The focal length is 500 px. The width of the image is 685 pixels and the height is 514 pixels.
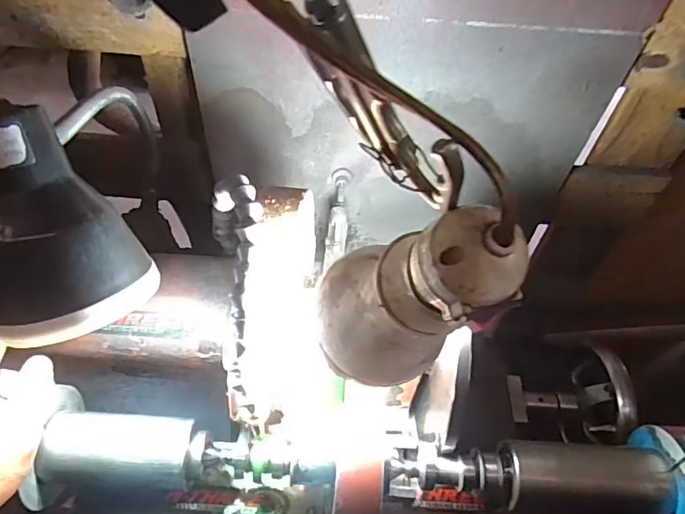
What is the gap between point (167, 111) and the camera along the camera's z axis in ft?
1.980

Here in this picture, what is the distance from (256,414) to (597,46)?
46.2cm

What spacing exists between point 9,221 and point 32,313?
0.151 feet

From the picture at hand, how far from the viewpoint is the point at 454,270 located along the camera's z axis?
0.154m

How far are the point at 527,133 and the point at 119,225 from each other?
45.8 centimetres

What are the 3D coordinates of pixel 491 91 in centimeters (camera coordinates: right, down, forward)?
(15.8, -17.6, 53.0)

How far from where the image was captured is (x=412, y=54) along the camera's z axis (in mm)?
497

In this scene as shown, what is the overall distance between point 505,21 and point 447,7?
58mm

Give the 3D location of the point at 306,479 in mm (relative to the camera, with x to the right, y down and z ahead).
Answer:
(-24, 149, 333)

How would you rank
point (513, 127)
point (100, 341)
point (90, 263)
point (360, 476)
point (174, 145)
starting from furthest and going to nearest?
point (174, 145) → point (513, 127) → point (100, 341) → point (360, 476) → point (90, 263)

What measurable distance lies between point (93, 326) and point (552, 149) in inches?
20.31

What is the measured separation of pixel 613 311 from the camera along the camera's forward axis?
1.375 m

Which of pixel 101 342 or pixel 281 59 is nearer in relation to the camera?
pixel 101 342

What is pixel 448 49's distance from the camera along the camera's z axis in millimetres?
494

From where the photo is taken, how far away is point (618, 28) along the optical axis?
471 mm

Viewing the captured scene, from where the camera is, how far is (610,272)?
131.1cm

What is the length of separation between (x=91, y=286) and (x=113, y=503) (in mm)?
210

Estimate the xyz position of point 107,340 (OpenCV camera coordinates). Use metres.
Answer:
(-0.180, 0.064, 0.381)

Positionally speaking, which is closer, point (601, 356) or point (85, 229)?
point (85, 229)

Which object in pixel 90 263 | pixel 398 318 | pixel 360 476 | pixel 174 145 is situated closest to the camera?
pixel 398 318

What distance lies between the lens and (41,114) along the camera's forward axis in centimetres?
25.0

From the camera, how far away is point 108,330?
0.377 m

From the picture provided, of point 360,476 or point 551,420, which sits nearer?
point 360,476
